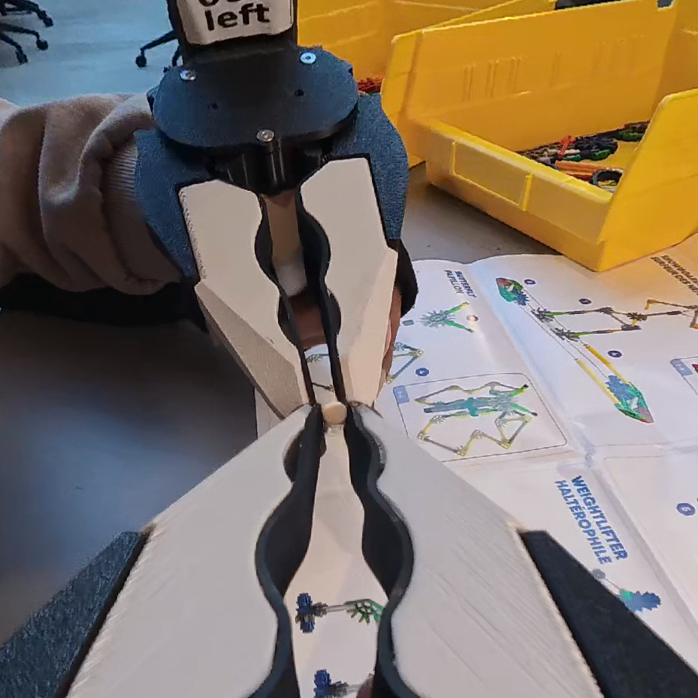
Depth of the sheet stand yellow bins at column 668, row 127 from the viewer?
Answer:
About 35.1cm.
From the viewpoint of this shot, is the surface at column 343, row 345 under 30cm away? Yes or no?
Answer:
Yes.
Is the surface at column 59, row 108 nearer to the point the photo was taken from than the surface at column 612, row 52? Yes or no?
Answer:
Yes.
